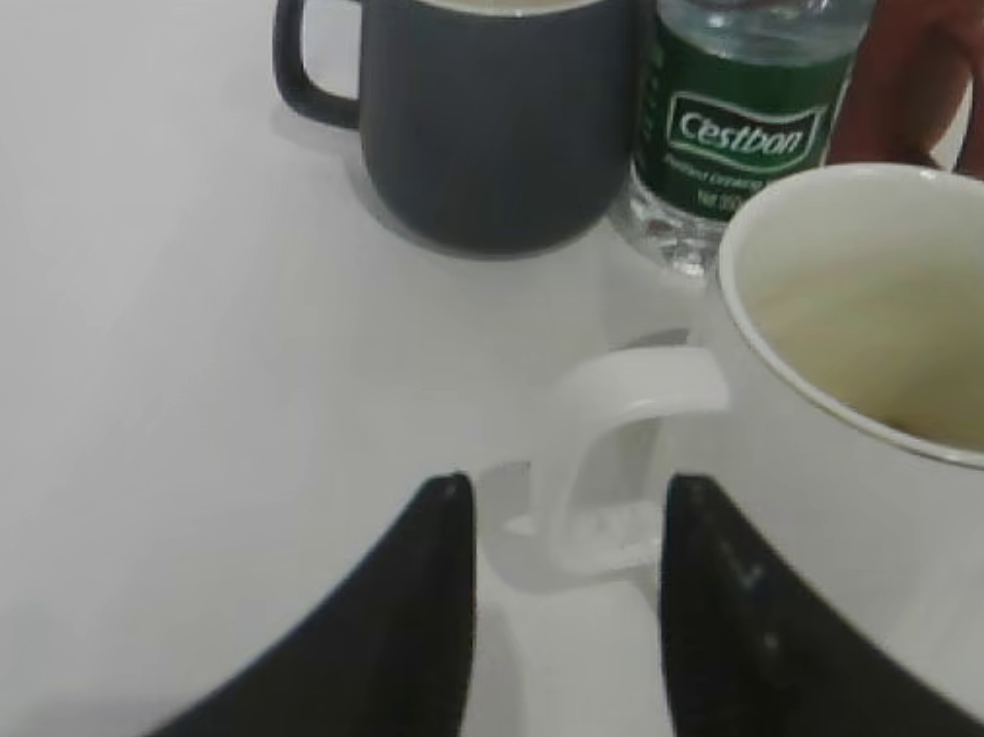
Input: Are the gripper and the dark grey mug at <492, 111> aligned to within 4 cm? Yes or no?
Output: yes
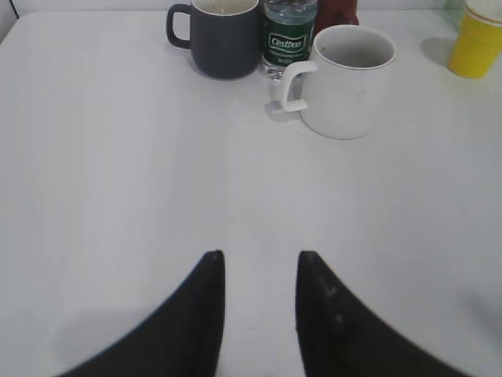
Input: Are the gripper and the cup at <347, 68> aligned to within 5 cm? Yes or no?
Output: no
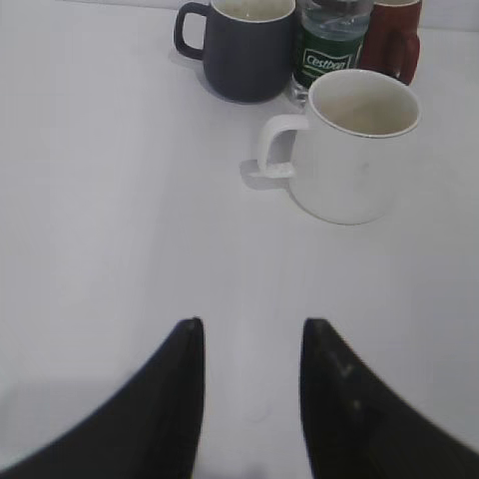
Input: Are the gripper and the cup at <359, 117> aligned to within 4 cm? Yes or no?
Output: no
